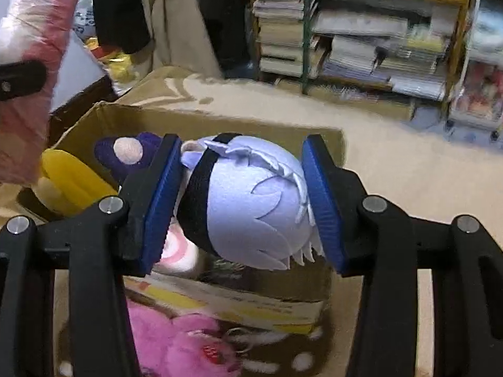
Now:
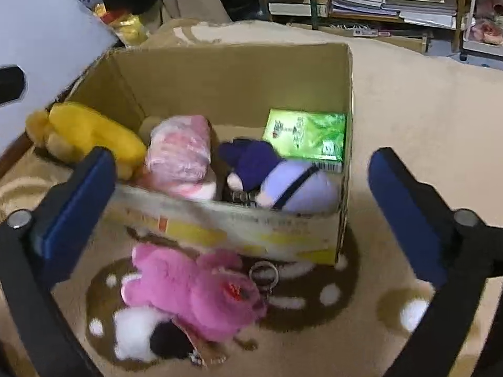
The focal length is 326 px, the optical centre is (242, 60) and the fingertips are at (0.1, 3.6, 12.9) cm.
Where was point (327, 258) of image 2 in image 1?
[303, 329]
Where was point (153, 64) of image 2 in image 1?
[144, 122]
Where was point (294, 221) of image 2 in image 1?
[278, 304]
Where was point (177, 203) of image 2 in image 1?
[160, 273]
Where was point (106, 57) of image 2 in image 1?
[97, 109]
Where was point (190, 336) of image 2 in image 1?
out of view
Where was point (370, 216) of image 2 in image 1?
[347, 295]
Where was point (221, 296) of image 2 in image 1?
[196, 357]
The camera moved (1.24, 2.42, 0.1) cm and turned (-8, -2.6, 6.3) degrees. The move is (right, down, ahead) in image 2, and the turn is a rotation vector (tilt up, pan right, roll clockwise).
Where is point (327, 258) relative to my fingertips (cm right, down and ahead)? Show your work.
In image 1: (303, 329)
Lens distortion: too large to triangulate
Estimated depth ~ 20.3 cm
Right of the camera ~ 6.3 cm
Down from the camera ~ 14.7 cm
From the fingertips = (right, down, depth) - fingertips = (6.3, 14.7, 20.3) - (0.1, 3.6, 12.9) = (6.2, 11.1, 7.4) cm
Is that point where the fingertips would close? no
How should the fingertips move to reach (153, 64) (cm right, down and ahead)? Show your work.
In image 1: (144, 122)
Lens distortion: too large to triangulate
Estimated depth ~ 31.5 cm
Right of the camera ~ -8.9 cm
Down from the camera ~ 0.4 cm
From the fingertips = (right, down, depth) - fingertips = (-8.9, 0.4, 31.5) - (0.1, 3.6, 12.9) = (-9.0, -3.2, 18.6) cm
Is that point where the fingertips would close? no
